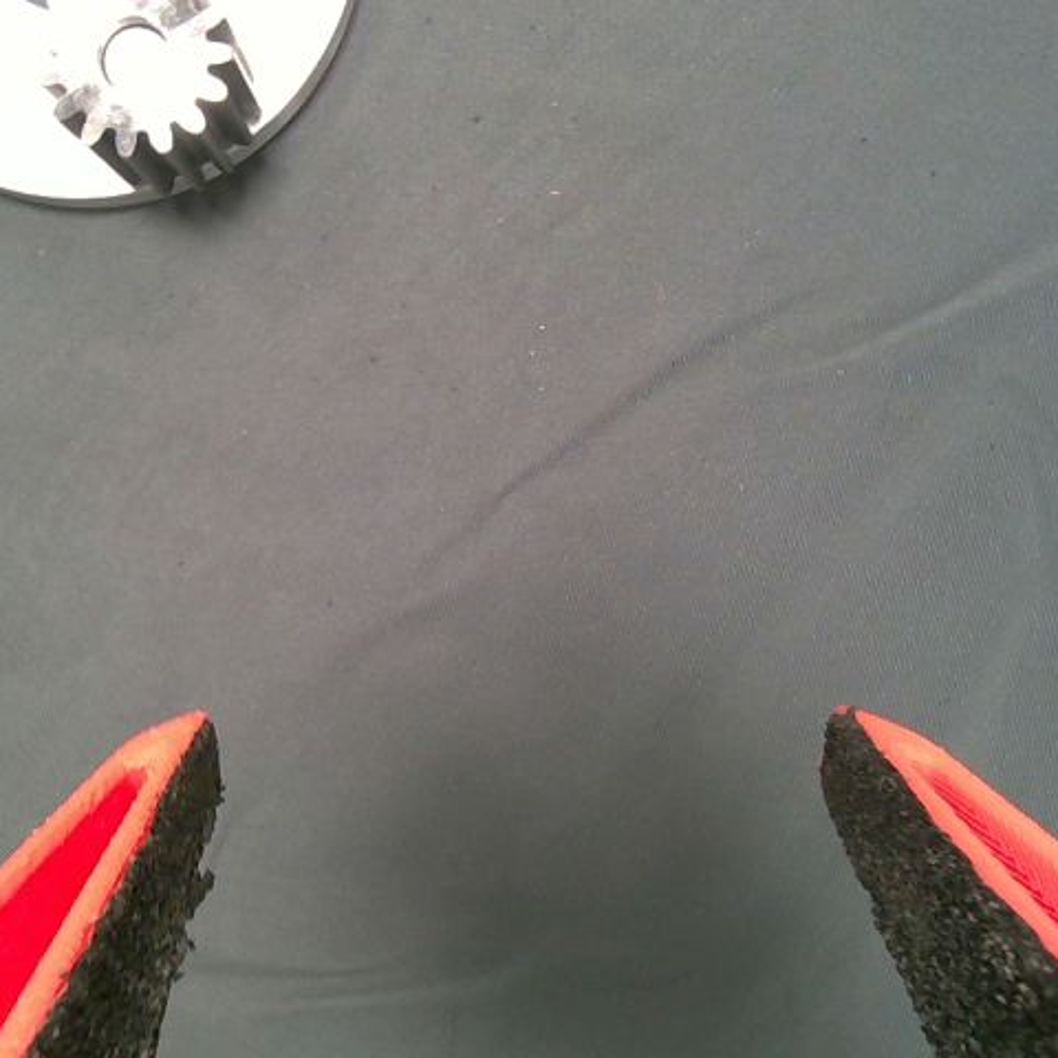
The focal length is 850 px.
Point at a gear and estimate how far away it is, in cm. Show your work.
Pixel: (148, 71)
Opposite edges: (58, 96), (254, 96)
Size in pixels = 254 - 58 = 196 px
Physical size: about 4.2 cm
Distance = focal length * physical size / size in pixels = 850 * 4.2 / 196 = 18.2 cm
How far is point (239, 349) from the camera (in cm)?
21.5
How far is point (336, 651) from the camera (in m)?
0.22
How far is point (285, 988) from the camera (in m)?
0.23
